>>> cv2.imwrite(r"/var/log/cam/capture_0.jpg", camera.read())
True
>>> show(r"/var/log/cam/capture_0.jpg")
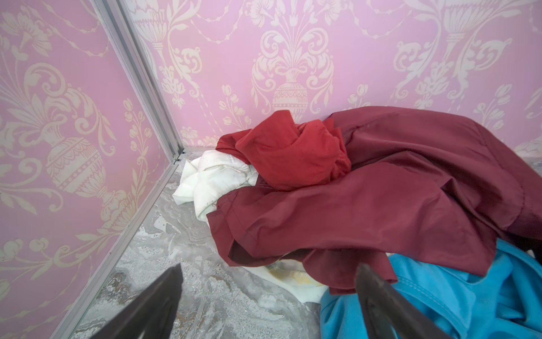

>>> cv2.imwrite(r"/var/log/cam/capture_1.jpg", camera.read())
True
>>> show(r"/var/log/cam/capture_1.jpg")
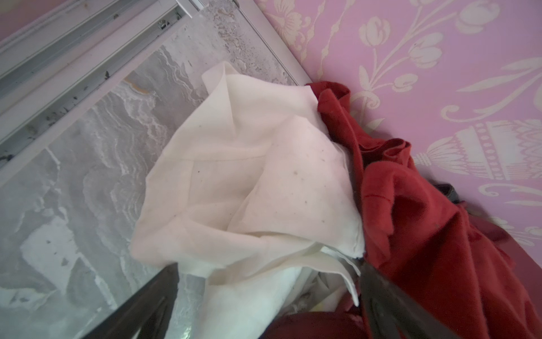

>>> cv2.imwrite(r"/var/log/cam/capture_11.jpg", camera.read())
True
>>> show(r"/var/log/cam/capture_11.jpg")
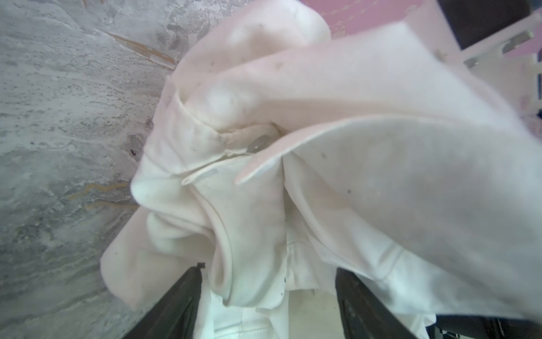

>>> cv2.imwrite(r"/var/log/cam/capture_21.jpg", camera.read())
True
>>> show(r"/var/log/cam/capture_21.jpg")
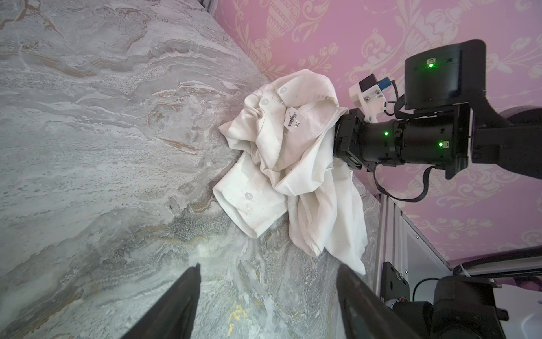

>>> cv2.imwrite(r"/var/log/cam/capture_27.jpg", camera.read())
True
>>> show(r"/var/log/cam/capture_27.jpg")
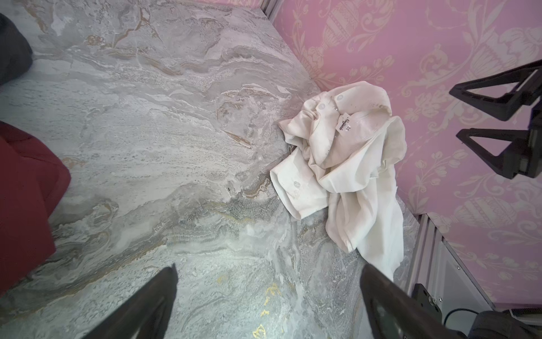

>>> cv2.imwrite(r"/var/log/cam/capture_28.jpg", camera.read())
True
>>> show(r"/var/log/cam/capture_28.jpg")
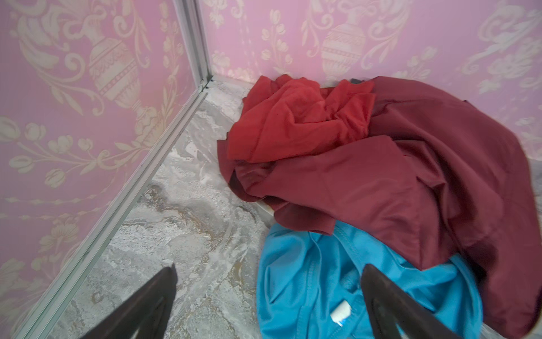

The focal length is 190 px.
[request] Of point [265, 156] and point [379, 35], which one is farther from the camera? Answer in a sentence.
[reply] In terms of distance to the camera, between point [379, 35] and point [265, 156] the larger belongs to point [379, 35].
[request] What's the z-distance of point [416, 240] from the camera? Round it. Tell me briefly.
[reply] The range from the camera to point [416, 240] is 23 centimetres.
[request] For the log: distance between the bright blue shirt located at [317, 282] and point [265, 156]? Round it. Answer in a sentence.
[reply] A straight line from the bright blue shirt located at [317, 282] to point [265, 156] would be 17 centimetres long.
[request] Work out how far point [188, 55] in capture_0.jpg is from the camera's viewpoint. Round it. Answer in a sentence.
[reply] The distance from the camera to point [188, 55] in capture_0.jpg comes out to 40 centimetres.
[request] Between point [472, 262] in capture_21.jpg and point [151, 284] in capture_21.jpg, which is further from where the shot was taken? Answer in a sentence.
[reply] Ranking point [151, 284] in capture_21.jpg and point [472, 262] in capture_21.jpg by depth, the farther comes out as point [472, 262] in capture_21.jpg.
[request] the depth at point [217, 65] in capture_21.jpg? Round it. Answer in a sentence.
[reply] The z-distance from the camera to point [217, 65] in capture_21.jpg is 41 centimetres.
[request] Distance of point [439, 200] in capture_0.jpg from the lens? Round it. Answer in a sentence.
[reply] The estimated depth of point [439, 200] in capture_0.jpg from the camera is 21 centimetres.
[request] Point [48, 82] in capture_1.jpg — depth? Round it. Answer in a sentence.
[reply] Measured from the camera, point [48, 82] in capture_1.jpg is 12 centimetres away.
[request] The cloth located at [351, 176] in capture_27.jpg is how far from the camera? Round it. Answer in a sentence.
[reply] The cloth located at [351, 176] in capture_27.jpg sits 31 centimetres from the camera.
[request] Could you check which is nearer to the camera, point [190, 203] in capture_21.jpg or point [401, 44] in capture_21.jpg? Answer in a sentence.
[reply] Between point [190, 203] in capture_21.jpg and point [401, 44] in capture_21.jpg, the one that comes first in depth is point [190, 203] in capture_21.jpg.
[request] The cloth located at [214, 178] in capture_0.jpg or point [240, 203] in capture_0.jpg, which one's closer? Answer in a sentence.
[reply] Of point [240, 203] in capture_0.jpg and the cloth located at [214, 178] in capture_0.jpg, the camera is closer to point [240, 203] in capture_0.jpg.
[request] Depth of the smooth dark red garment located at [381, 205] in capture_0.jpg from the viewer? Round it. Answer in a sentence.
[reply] The camera sees the smooth dark red garment located at [381, 205] in capture_0.jpg at a depth of 21 centimetres.
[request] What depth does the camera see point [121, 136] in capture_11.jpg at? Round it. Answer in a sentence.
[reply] Point [121, 136] in capture_11.jpg appears at a camera distance of 13 centimetres.
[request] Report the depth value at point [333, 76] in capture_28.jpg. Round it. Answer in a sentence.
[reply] The estimated depth of point [333, 76] in capture_28.jpg from the camera is 43 centimetres.
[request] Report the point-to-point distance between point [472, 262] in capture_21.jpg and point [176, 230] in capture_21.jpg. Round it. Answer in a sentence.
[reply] The straight-line distance between point [472, 262] in capture_21.jpg and point [176, 230] in capture_21.jpg is 76 centimetres.
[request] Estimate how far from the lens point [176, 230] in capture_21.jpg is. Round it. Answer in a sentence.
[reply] Point [176, 230] in capture_21.jpg has a depth from the camera of 22 centimetres.
